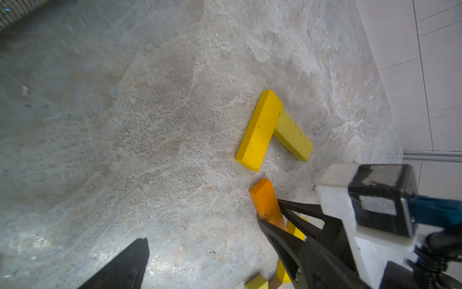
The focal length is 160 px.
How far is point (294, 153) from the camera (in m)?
0.236
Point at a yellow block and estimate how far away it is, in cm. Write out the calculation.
Location: (265, 116)
Edges: (246, 166), (274, 93)
Span in the image = sqrt((274 - 246)**2 + (166 - 93)**2) = 78 px
Actual span ~ 8.9 cm
Depth = focal length * actual span / span in the image = 160 * 8.9 / 78 = 18.3 cm
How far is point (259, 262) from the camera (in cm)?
21.1
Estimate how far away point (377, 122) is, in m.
0.446
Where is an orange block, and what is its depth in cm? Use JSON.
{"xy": [262, 192], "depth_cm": 19.3}
